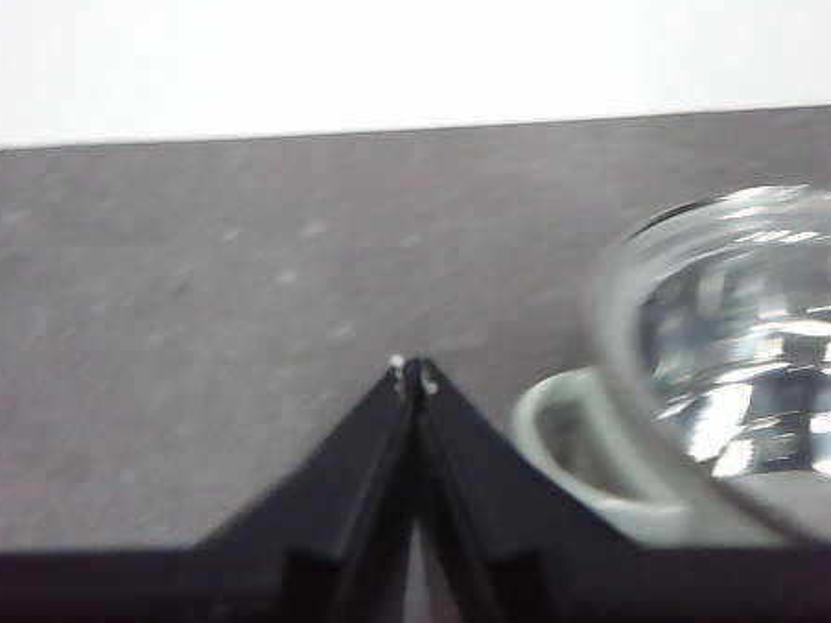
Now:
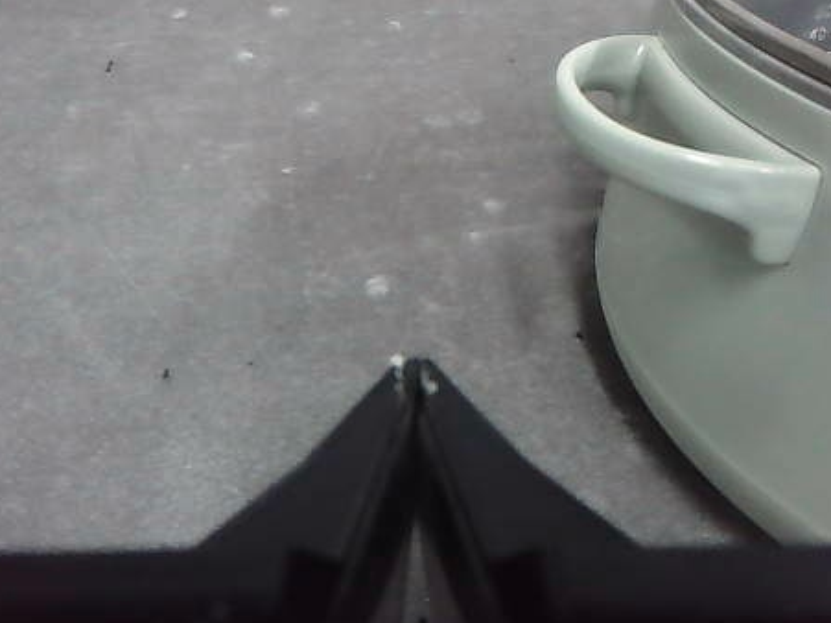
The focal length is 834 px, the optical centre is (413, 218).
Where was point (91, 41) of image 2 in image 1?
[160, 266]
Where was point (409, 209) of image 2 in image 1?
hidden
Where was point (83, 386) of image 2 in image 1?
hidden
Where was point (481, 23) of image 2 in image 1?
[483, 237]
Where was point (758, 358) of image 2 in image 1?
hidden
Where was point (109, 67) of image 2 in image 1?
[177, 293]
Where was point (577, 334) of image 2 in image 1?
hidden
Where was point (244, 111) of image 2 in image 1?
[288, 336]
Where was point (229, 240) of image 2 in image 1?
[281, 468]
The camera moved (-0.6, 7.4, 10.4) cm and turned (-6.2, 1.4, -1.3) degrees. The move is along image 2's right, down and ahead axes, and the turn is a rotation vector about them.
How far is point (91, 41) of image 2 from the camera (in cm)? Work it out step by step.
Same point in image 1: (160, 266)
Lens distortion: small
Without the rotation = (160, 266) rotated by (6.2, -1.4, 1.3) degrees = (138, 170)
Disparity in y = 170 - 41 = 129 px
Pixels from centre = 170 - 218 = -48 px
Depth = (focal length * move down - pixels from centre * move ahead) / disparity = (834 * 7.4 - (-48) * 10.4) / 129 = (6171.6 - (-499.2)) / 129 = 6670.8 / 129 = 51.7 cm
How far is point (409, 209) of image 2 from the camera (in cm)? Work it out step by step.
Same point in image 1: hidden, so can't triangulate
Depth ~ 37.6 cm
